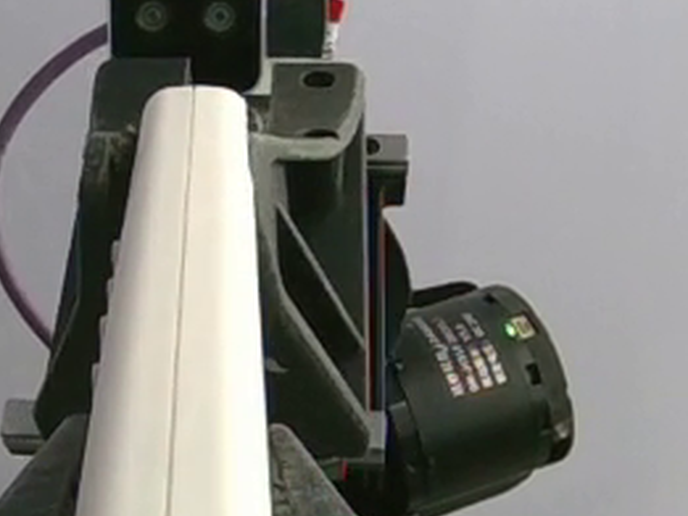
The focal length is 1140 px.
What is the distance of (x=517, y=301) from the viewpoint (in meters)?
0.343

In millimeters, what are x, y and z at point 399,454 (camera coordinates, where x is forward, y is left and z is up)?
(315, -14, -54)

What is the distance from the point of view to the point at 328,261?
248 mm

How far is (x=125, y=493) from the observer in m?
0.088

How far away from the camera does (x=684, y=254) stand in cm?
85.2

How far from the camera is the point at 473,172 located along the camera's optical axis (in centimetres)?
81.4

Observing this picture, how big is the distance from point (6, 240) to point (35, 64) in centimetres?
12.3

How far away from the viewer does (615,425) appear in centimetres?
87.4

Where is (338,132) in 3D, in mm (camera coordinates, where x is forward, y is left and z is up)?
(250, 2, 27)

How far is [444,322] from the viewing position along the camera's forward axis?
1.093ft

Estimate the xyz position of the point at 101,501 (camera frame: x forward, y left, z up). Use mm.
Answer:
(88, 19, -19)

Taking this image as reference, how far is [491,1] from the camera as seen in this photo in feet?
2.595

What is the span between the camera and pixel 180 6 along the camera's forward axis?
305 mm

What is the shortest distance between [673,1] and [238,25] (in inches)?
22.51

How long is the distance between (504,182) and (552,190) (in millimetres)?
35

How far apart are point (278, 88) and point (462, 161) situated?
1.816ft
